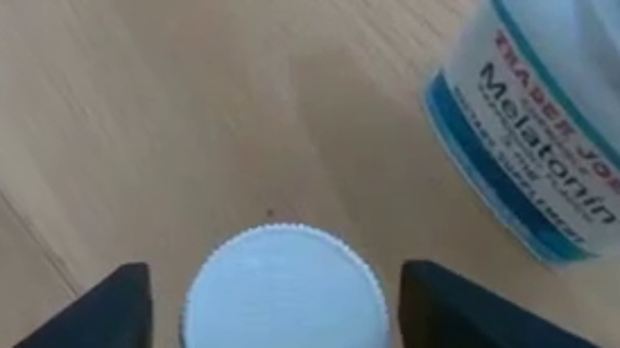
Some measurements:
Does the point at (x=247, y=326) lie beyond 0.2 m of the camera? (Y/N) N
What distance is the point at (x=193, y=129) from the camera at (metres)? 0.164 m
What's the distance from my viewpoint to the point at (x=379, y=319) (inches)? 3.7 in
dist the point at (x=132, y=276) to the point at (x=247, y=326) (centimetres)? 1.7 cm
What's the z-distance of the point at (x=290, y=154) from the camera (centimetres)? 16.4 cm
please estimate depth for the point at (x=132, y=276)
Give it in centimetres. 9.8 cm
